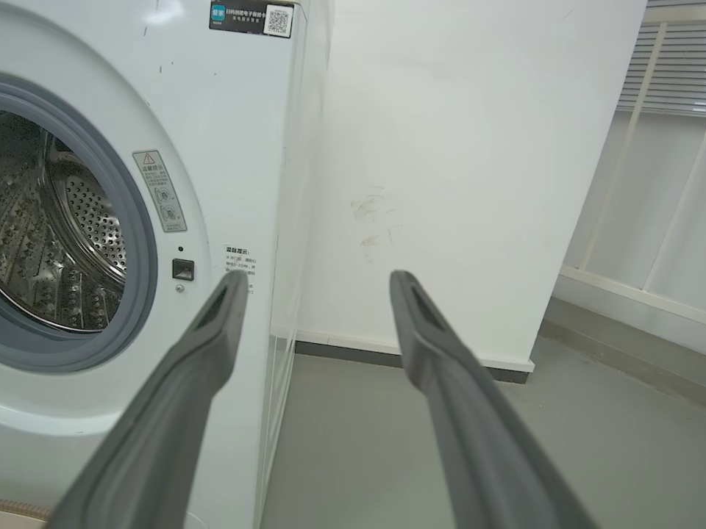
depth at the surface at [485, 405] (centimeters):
7.2
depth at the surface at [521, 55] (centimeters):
87.0
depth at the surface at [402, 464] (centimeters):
77.9
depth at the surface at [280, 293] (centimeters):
41.6
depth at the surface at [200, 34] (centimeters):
27.9
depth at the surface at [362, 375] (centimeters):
104.5
